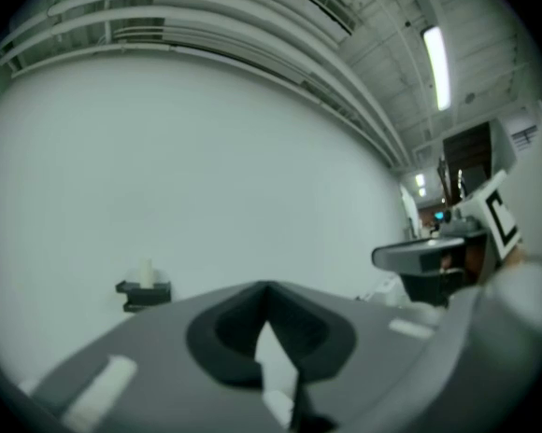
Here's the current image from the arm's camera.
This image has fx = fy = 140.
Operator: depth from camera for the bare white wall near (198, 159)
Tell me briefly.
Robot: 544mm from the camera.
